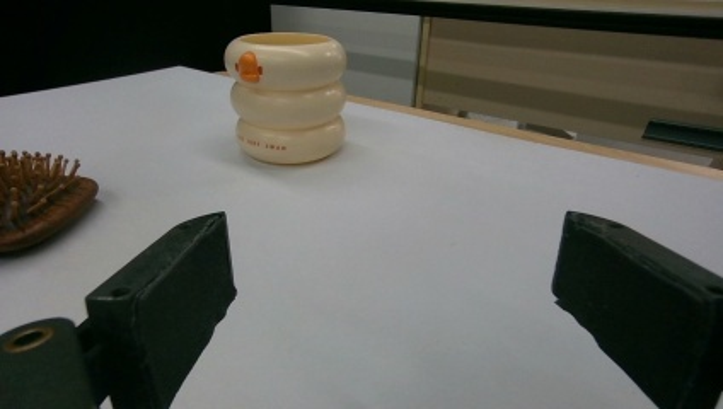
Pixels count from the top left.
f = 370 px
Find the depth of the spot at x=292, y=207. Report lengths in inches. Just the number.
10.7
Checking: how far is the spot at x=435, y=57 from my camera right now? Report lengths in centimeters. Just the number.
143.1
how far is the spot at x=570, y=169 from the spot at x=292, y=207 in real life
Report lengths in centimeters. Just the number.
25.2
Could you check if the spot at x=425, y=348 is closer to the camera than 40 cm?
yes
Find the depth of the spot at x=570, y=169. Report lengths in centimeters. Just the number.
33.7
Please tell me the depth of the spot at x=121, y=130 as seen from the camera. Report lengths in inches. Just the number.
15.5
